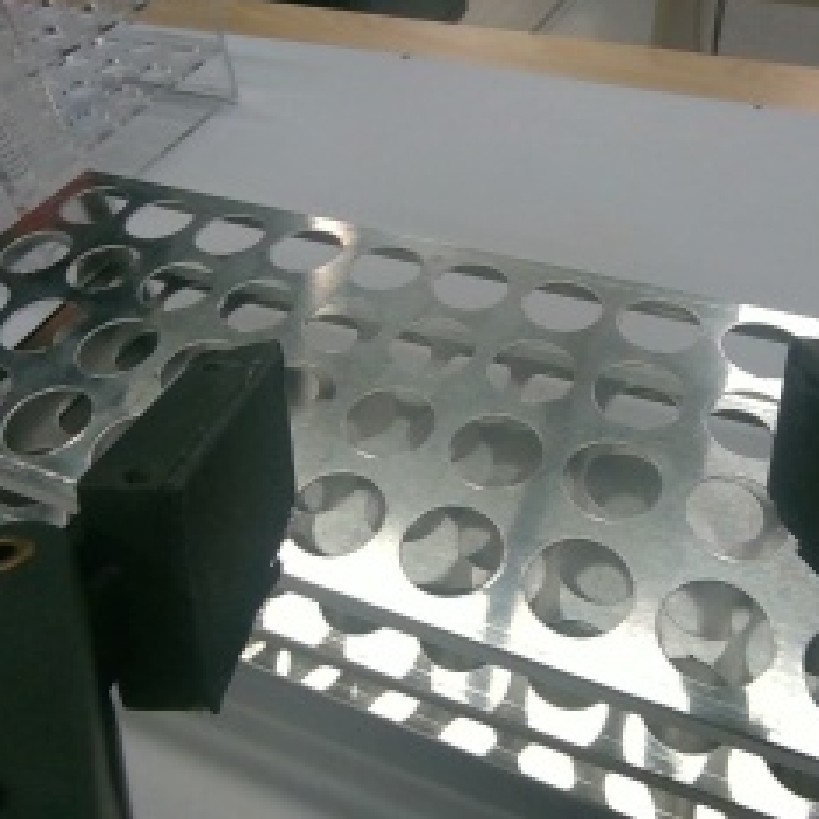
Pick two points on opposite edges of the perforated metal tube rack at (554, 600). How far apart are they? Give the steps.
Physical size ≈ 11.3 cm
Edges: (365, 706), (460, 250)
Apparent size = √((460 - 365)² + (706 - 250)²) = 466 px
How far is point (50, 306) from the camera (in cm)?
18.9
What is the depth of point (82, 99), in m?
0.335
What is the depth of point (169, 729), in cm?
18.9
